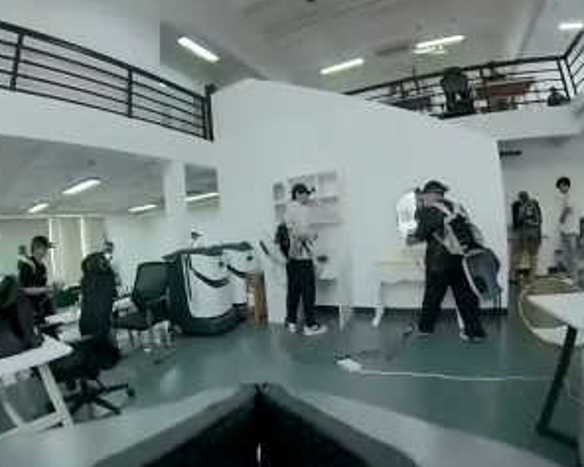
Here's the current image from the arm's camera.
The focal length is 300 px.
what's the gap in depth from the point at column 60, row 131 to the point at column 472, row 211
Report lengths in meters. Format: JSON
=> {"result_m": 0.76}
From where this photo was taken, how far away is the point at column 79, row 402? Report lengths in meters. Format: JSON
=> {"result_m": 1.57}
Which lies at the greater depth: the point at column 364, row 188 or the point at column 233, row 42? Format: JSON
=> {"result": "point at column 233, row 42"}
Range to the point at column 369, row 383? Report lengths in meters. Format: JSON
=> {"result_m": 2.10}
